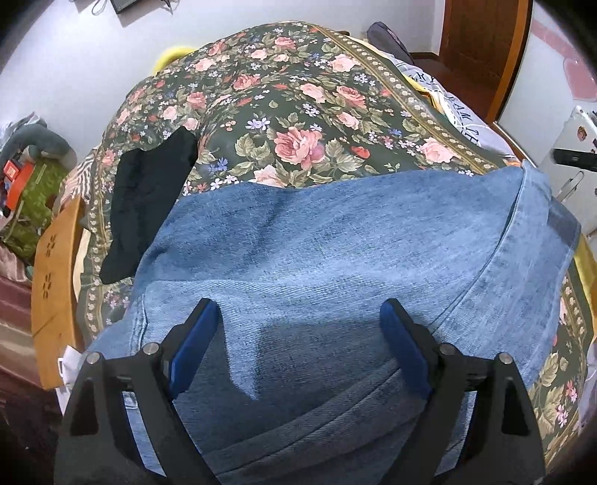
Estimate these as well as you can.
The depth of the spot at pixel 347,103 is 29.9 centimetres.
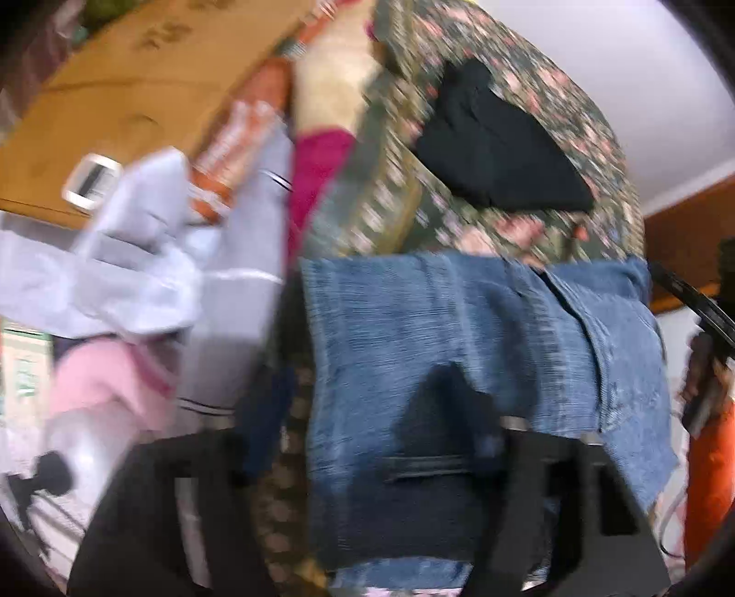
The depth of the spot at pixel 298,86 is 19.5 centimetres.
